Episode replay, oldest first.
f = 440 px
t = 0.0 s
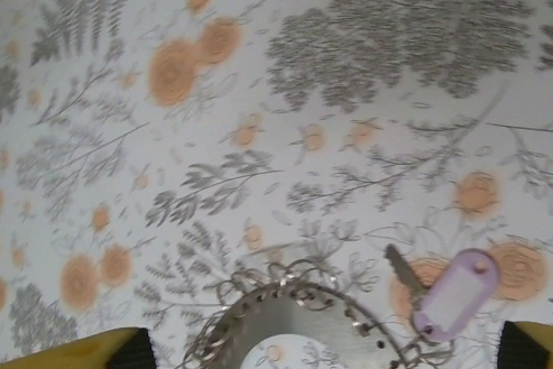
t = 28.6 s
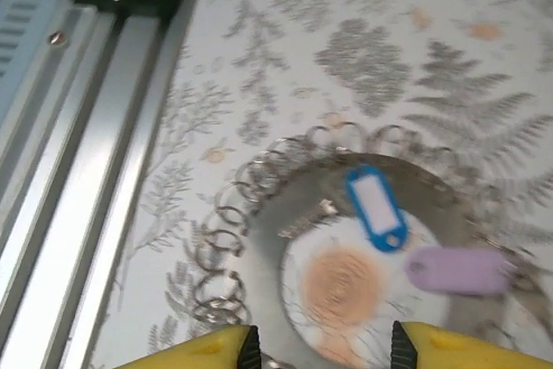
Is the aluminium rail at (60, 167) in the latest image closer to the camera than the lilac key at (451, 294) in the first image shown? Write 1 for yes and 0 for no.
0

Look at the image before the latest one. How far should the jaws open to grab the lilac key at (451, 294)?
2.4 cm

